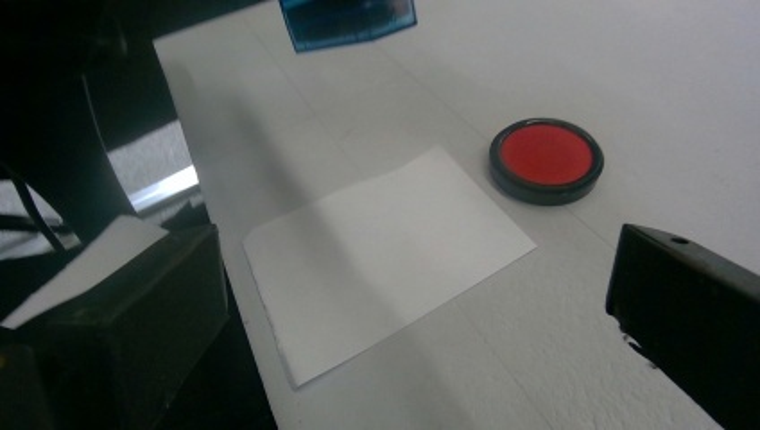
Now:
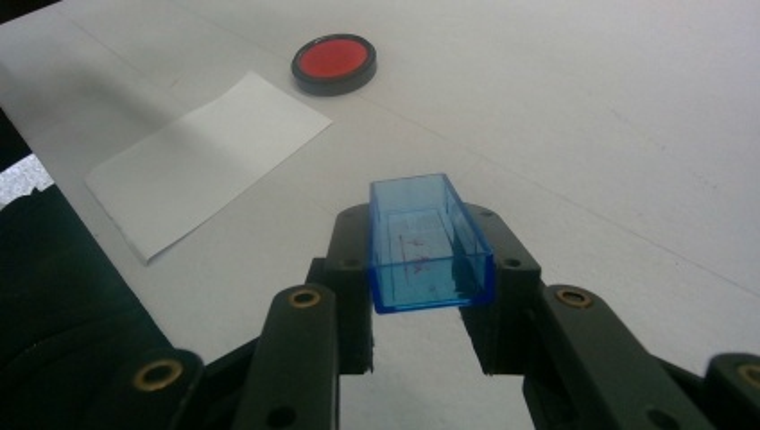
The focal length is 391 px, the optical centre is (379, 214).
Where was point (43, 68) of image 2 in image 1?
[222, 85]
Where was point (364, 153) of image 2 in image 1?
[580, 311]
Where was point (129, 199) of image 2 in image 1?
[286, 285]
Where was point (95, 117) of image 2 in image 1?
[262, 159]
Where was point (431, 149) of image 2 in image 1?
hidden
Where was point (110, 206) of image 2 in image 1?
[264, 288]
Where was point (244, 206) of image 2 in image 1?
[417, 344]
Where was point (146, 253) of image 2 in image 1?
[297, 374]
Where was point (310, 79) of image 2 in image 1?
[513, 177]
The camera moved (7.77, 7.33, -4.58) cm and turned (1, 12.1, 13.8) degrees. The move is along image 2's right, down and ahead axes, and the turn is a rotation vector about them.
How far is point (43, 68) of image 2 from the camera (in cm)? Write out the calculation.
Same point in image 1: (222, 85)
Lens distortion: small
Corrected for the turn = (222, 85) rotated by (-1, -12.1, -13.8) degrees = (87, 133)
Disparity in y = 133 - 68 = 65 px
Pixels from centre = 133 - 214 = -81 px
Depth = (focal length · move down - pixels from centre · move ahead) / disparity = (391 · 7.33 - (-81) · (-4.58)) / 65 = (2866.03 - 370.98) / 65 = 2495.05 / 65 = 38.4 cm
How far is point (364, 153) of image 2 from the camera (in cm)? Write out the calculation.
Same point in image 1: (580, 311)
Lens distortion: small
Corrected for the turn = (580, 311) rotated by (-1, -12.1, -13.8) degrees = (502, 272)
Disparity in x = 502 - 364 = 138 px
Pixels from centre = 502 - 379 = 123 px
Depth = (focal length · move right - pixels from centre · move ahead) / disparity = (391 · 7.77 - 123 · (-4.58)) / 138 = (3038.07 - (-563.34)) / 138 = 3601.41 / 138 = 26.1 cm
